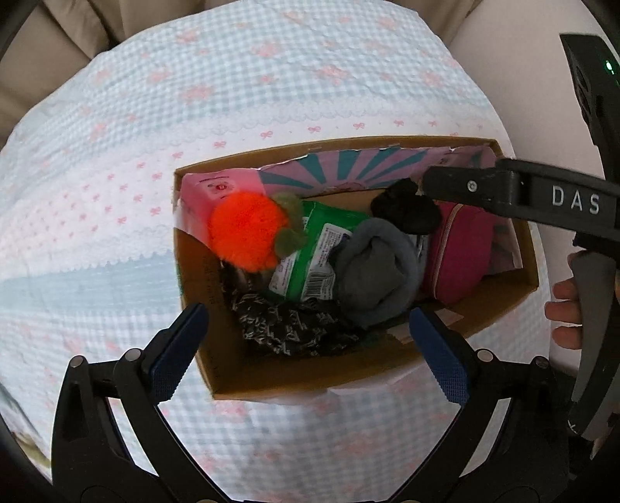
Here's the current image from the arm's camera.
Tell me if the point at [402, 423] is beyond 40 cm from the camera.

nope

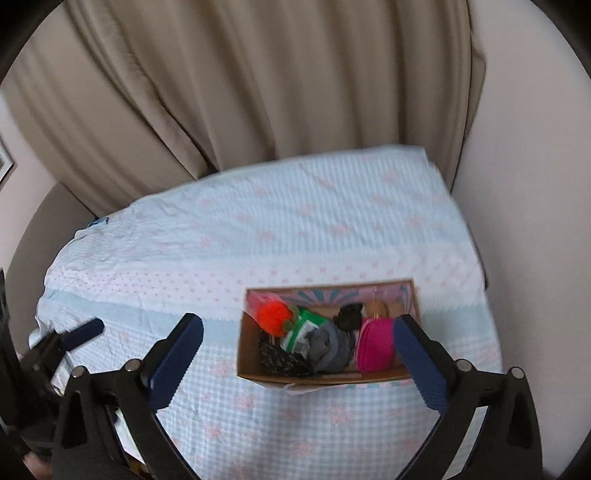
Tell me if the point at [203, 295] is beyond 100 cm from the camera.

nope

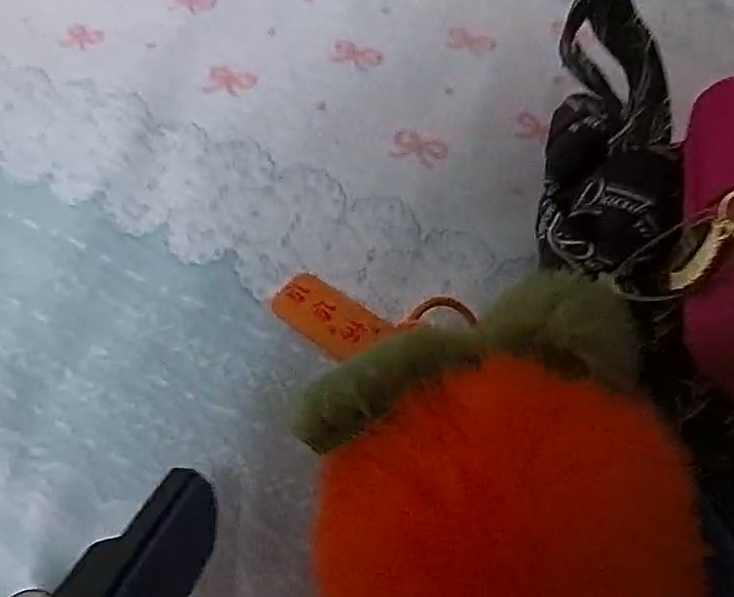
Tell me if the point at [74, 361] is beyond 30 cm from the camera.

nope

